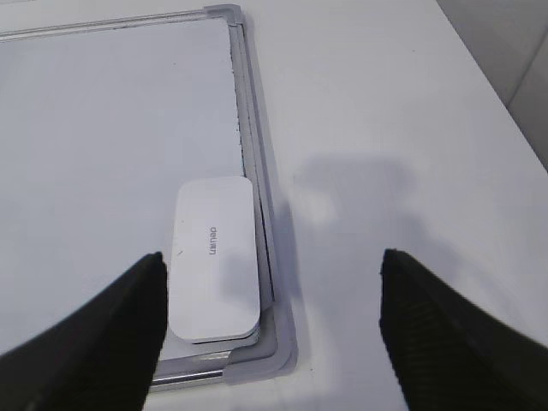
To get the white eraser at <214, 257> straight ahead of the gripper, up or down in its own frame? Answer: Down.
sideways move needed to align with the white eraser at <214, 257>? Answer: 0.038m left.
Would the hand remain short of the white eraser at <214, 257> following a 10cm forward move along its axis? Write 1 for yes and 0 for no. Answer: 1
